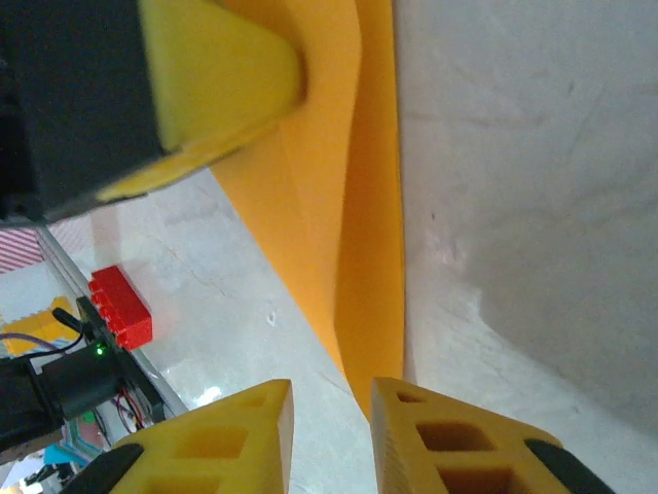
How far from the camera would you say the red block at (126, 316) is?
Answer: ~11.9 inches
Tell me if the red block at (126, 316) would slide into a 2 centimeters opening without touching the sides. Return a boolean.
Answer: false
